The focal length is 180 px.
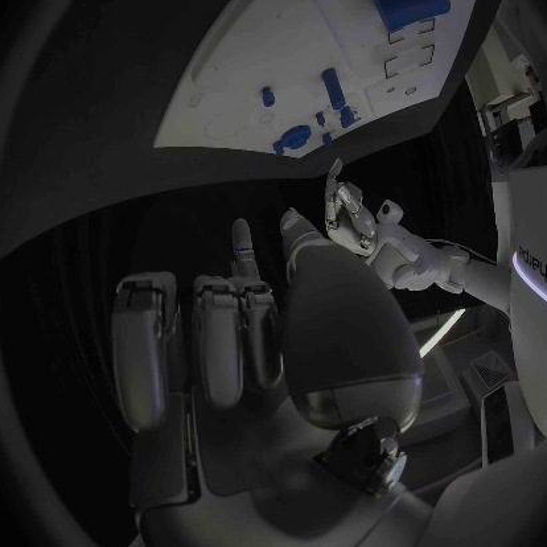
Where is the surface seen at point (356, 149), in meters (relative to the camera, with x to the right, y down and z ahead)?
(0.295, -0.353, 0.529)

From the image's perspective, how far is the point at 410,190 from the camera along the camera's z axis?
3.263 feet

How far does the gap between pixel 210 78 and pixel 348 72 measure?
156mm

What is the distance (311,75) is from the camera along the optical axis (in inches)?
5.65

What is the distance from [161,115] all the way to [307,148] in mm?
358

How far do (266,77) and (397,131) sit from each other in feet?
1.738

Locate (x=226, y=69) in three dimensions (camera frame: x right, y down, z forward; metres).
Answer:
(-0.043, -0.140, 0.109)

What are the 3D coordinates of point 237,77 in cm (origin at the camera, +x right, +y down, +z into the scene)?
(-3.6, -14.5, 12.2)

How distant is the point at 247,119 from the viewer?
216 mm

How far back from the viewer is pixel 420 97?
0.202m

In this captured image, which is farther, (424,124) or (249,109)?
(424,124)

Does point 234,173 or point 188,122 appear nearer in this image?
point 188,122

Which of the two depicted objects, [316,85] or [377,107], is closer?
[316,85]

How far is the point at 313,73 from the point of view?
140 mm

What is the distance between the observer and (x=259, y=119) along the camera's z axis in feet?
0.741

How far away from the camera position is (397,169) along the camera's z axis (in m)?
0.972

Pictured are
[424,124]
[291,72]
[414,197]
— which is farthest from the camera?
[414,197]

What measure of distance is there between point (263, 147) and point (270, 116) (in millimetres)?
98

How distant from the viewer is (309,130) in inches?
11.54

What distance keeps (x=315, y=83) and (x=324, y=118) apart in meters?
0.108

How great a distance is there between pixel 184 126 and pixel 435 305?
1.669 metres

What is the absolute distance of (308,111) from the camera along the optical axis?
240 mm

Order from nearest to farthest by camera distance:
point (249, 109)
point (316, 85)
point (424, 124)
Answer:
point (316, 85)
point (249, 109)
point (424, 124)
